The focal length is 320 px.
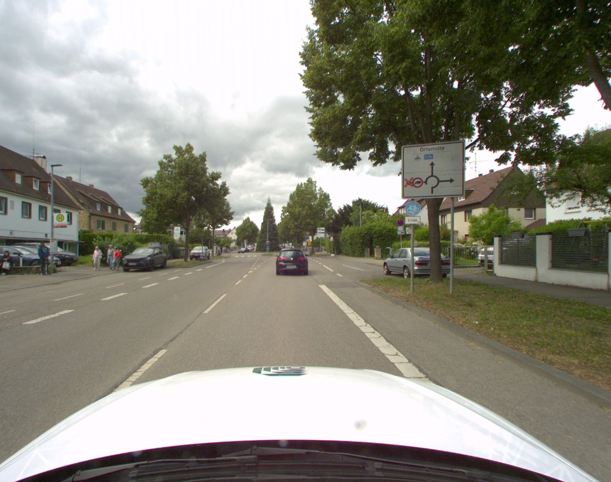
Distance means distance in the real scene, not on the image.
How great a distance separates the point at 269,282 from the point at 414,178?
708 cm

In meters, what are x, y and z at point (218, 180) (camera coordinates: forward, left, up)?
(29.99, 8.38, 5.69)

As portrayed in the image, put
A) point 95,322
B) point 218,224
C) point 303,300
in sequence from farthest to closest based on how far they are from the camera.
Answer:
point 218,224
point 303,300
point 95,322

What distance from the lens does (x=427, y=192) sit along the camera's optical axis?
942 cm

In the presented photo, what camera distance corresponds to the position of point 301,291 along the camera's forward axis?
10902 millimetres

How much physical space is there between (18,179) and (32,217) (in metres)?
3.50

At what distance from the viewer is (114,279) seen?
15947 millimetres

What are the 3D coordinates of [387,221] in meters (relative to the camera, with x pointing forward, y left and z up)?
(39.92, -9.65, 2.23)

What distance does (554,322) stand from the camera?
6.09m

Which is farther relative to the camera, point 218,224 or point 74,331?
point 218,224

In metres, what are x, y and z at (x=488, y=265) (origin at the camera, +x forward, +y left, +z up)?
(15.37, -8.12, -1.10)

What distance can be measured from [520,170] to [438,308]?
916cm

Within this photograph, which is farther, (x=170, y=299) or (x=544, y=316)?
(x=170, y=299)

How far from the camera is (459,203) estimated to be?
43223 millimetres

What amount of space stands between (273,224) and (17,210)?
50284 mm

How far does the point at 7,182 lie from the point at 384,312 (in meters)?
33.3

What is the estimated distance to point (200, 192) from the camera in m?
29.6

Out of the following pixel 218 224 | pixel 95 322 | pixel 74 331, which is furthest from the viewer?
pixel 218 224

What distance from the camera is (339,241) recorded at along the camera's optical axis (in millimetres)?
47190

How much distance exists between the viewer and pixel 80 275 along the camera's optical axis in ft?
55.5

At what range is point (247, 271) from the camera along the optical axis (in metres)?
19.6

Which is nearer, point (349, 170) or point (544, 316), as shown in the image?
point (544, 316)

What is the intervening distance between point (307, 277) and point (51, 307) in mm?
10516
